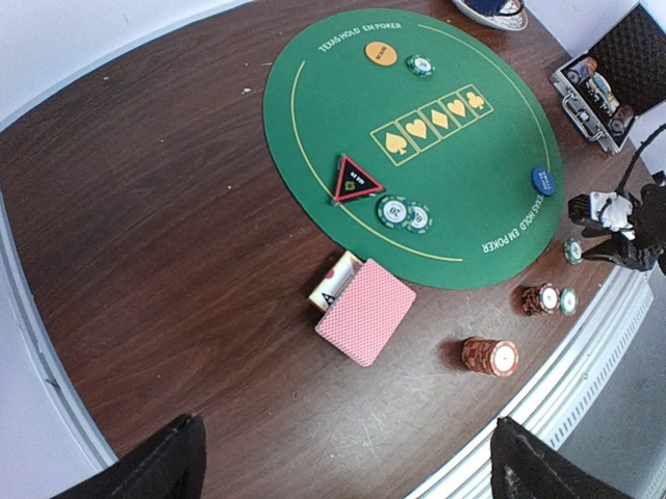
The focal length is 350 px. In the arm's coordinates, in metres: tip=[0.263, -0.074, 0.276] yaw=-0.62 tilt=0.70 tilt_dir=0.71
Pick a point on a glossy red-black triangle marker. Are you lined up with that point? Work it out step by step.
Glossy red-black triangle marker: pixel (357, 184)
Going straight down, the gripper lands at: (294, 373)
Gap right in the picture ≈ 0.064 m
Gap up in the picture ≈ 0.209 m
Picture right, in the arm's axes = (cos(yaw), sin(yaw)) = (cos(-0.62), sin(-0.62)) = (0.814, -0.581)
Picture up, in the arm's axes = (-sin(yaw), cos(yaw)) = (0.581, 0.814)
Move = gap right × picture right + gap up × picture up = 0.064 × (0.814, -0.581) + 0.209 × (0.581, 0.814) = (0.174, 0.133) m
New position = tip + move = (0.263, -0.074) + (0.174, 0.133) = (0.437, 0.059) m
Distance to move = √(0.174² + 0.133²) = 0.219 m
Lined up (within 0.02 m)? 0.219 ≥ 0.02, so no
